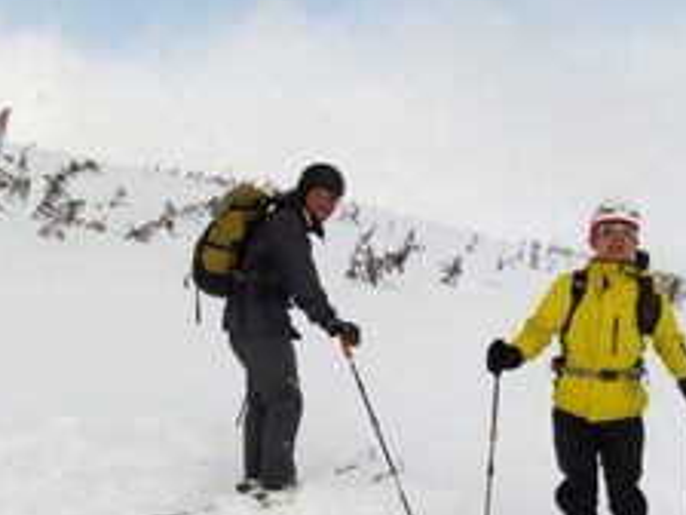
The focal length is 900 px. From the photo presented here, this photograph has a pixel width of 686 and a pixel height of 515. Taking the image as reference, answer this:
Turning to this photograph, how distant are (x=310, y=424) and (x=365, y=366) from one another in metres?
1.96

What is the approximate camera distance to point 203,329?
9987 millimetres

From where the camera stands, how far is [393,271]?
1398 cm

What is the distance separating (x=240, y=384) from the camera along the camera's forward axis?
849 centimetres

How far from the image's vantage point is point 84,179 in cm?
1728

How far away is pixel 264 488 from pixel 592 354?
236cm

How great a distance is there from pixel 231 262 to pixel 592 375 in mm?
2389

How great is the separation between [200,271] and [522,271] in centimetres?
1208

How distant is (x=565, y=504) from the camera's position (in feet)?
16.5

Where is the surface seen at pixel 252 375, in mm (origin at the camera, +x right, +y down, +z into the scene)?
(-581, 786, 5914)

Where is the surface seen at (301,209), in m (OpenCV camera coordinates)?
(-0.25, -0.28, 5.85)

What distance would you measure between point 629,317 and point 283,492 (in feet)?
8.27

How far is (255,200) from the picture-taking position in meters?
5.94

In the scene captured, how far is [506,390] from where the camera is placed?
366 inches

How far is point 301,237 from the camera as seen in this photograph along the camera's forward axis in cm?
573

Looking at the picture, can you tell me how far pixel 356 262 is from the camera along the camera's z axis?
13.5m

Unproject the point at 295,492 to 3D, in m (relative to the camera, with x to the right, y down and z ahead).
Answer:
(-0.31, 1.57, 5.89)
